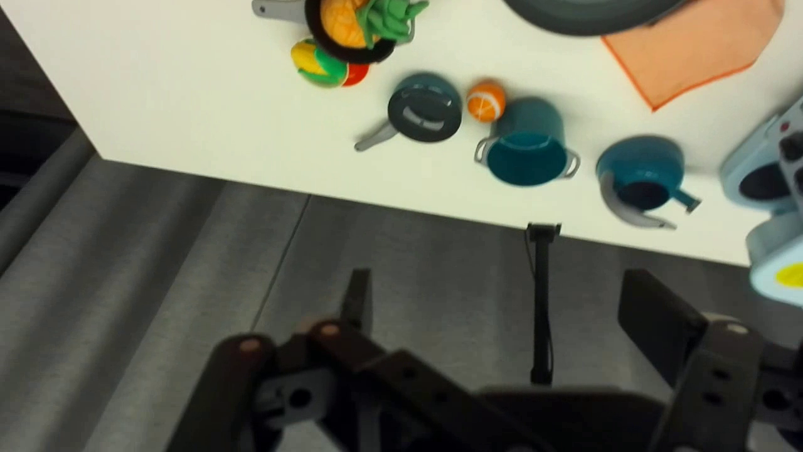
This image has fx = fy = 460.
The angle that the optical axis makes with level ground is 35 deg.
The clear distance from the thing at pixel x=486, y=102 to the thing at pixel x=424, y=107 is 1.2 centimetres.
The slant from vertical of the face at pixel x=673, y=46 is 88 deg.
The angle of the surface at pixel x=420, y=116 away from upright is 85 deg.
